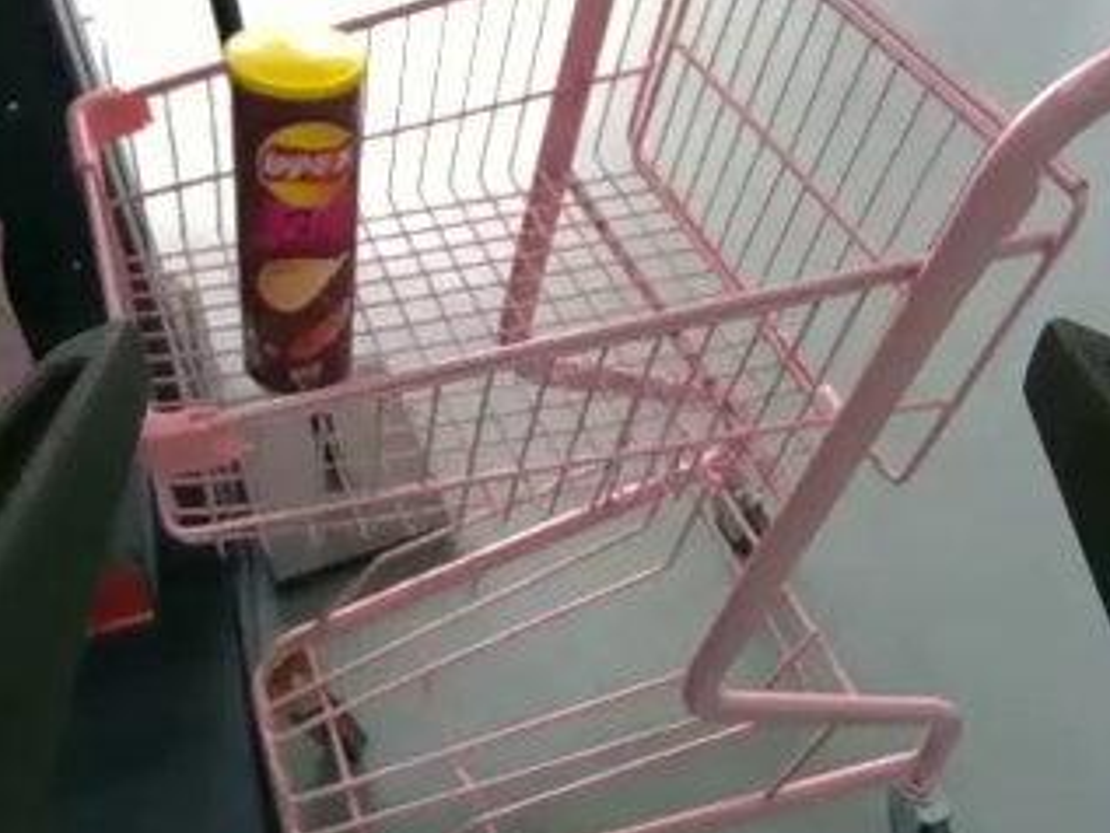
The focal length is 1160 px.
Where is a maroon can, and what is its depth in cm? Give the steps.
Position in the image: (295, 211)
Endpoints: (239, 210), (355, 210)
Size in pixels = 355 - 239 = 116 px
Actual size ≈ 6.0 cm
Depth = focal length · actual size / size in pixels = 1160 · 6.0 / 116 = 60.0 cm
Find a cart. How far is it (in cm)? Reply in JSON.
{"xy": [1024, 155], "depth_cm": 48.4}
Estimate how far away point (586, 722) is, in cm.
119.7
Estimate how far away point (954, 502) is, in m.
1.41
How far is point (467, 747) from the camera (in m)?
1.17
